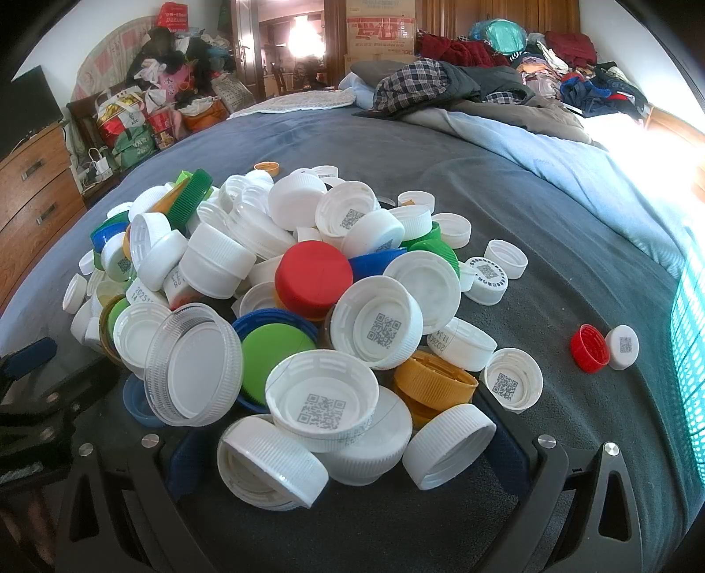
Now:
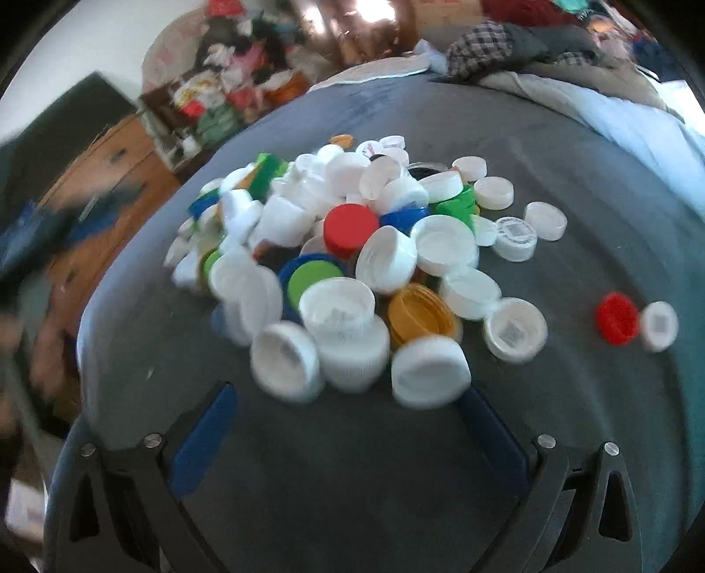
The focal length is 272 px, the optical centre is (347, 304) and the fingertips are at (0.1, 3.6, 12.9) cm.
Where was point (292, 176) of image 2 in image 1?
[220, 202]
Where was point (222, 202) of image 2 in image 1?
[131, 230]
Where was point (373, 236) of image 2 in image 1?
[354, 288]
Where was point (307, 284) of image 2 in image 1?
[268, 362]
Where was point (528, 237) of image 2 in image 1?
[501, 278]
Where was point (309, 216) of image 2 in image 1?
[250, 255]
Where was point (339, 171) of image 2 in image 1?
[289, 196]
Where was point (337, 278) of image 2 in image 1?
[313, 352]
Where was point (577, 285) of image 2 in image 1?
[546, 322]
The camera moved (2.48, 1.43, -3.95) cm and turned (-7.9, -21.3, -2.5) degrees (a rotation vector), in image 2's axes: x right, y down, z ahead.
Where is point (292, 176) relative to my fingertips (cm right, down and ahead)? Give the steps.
Same point in image 1: (220, 202)
Lens distortion: too large to triangulate
Depth by eye ≈ 20.1 cm
Right of the camera ≈ -4.5 cm
Down from the camera ≈ -10.5 cm
Offset = (right, down, depth) − fingertips = (-4.5, -10.5, 20.1) − (0.1, 3.6, 12.9) = (-4.6, -14.1, 7.2) cm
Would the fingertips close on that exact spot? no
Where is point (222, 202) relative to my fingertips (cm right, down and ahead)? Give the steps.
Same point in image 1: (131, 230)
Lens distortion: too large to triangulate
Depth by eye ≈ 17.9 cm
Right of the camera ≈ -9.4 cm
Down from the camera ≈ -7.7 cm
Offset = (right, down, depth) − fingertips = (-9.4, -7.7, 17.9) − (0.1, 3.6, 12.9) = (-9.5, -11.3, 5.0) cm
Would the fingertips close on that exact spot? no
